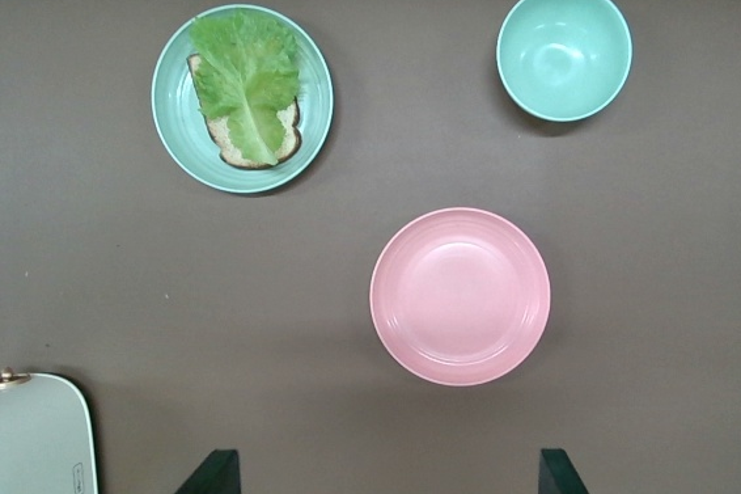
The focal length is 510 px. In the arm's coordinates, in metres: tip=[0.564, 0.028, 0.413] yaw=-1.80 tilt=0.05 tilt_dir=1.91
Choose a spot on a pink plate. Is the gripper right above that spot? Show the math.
Pink plate: pixel (461, 283)
Where the gripper would land: (429, 281)
Offset right in the image ≈ 0.037 m
Offset up in the image ≈ -0.004 m
Image right, in the arm's axes = (cos(yaw), sin(yaw)) = (cos(-1.80), sin(-1.80)) = (-0.227, -0.974)
Image up, in the arm's axes = (-sin(yaw), cos(yaw)) = (0.974, -0.227)
Move = offset right · image right + offset up · image up = 0.037 · (-0.227, -0.974) + (-0.004) · (0.974, -0.227) = (-0.012, -0.035) m
New position = tip + move = (0.564, 0.028) + (-0.012, -0.035) = (0.552, -0.007) m
Distance to move = √((-0.012)² + (-0.035)²) = 0.037 m
Lined up (within 0.02 m)? 0.037 ≥ 0.02, so no
